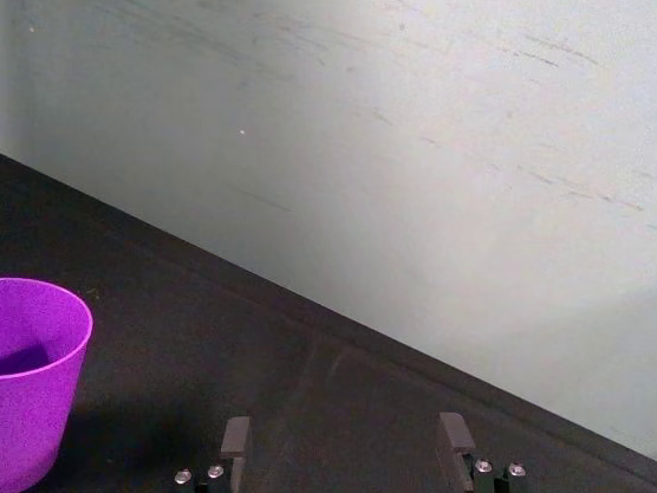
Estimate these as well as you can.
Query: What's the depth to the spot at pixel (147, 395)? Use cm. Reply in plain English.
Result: Along the camera's viewing axis, the spot at pixel (147, 395) is 29.8 cm out.
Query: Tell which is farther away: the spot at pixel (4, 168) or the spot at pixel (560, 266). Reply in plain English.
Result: Of the spot at pixel (4, 168) and the spot at pixel (560, 266), the more distant from the viewpoint is the spot at pixel (560, 266).
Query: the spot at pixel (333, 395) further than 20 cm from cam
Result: yes
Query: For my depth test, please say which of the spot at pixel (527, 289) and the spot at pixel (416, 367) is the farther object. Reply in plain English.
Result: From the camera's viewpoint, the farther of the spot at pixel (527, 289) and the spot at pixel (416, 367) is the spot at pixel (527, 289).
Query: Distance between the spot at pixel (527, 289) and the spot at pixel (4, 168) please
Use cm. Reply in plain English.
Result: The straight-line distance between the spot at pixel (527, 289) and the spot at pixel (4, 168) is 66.8 cm.
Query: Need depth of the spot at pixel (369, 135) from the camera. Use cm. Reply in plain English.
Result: From the viewpoint of this photo, the spot at pixel (369, 135) is 66.9 cm away.
